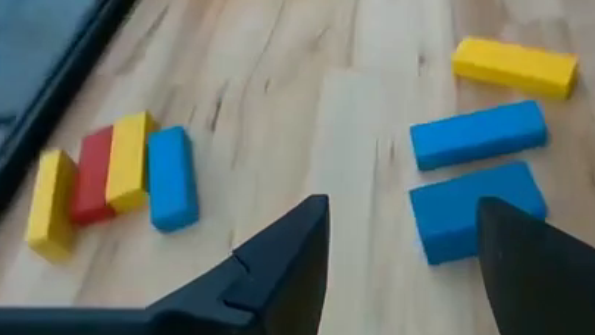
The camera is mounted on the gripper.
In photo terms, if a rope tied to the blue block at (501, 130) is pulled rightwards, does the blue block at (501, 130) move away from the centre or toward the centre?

Away from the centre.

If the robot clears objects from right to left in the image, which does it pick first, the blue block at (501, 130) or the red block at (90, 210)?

The blue block.

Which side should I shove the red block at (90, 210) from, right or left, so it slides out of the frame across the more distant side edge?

Left.

